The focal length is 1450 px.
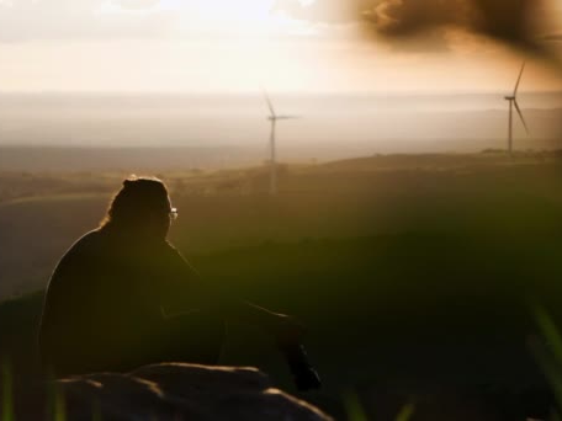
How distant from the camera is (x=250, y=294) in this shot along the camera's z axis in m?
28.2

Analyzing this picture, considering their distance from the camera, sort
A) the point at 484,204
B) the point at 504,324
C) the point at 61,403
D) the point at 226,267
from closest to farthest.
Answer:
the point at 61,403 < the point at 504,324 < the point at 226,267 < the point at 484,204

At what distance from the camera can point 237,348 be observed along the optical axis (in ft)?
70.0

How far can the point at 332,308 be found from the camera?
24860 mm

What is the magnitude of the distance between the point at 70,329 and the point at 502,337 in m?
12.5

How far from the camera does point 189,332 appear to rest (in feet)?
27.7

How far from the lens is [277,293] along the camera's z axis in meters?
27.4

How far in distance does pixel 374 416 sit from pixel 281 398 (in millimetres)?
6518

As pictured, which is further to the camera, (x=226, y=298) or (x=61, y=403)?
(x=226, y=298)

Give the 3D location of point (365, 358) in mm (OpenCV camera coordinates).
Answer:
(1166, 2052, 20051)

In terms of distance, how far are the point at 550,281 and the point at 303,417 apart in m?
19.2

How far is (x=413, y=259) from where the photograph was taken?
2749 centimetres

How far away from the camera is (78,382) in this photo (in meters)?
5.74

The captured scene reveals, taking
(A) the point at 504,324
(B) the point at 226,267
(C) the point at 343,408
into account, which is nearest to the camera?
(C) the point at 343,408

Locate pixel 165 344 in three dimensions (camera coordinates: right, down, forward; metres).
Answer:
(-0.67, 0.77, 8.37)

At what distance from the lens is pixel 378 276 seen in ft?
86.5

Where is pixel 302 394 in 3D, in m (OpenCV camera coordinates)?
(0.18, 1.57, 12.37)

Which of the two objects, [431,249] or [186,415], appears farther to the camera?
[431,249]

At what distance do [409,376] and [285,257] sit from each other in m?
13.3

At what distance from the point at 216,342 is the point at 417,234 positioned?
2087 cm

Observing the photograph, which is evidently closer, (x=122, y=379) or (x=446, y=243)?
(x=122, y=379)

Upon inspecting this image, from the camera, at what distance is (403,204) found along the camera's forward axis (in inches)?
3147

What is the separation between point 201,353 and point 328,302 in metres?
17.1
